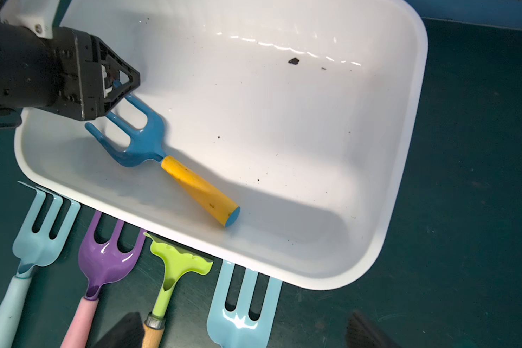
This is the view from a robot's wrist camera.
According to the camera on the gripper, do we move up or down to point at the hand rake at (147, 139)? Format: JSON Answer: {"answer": "up"}
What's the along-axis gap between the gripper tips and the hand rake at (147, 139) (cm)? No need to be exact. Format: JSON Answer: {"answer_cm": 22}
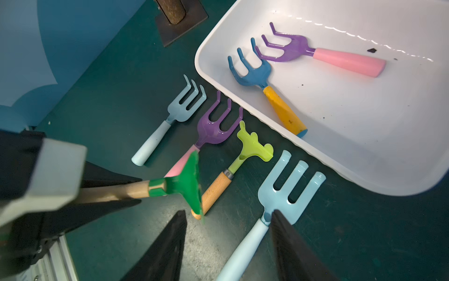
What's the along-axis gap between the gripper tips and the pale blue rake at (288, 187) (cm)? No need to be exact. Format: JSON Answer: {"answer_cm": 13}
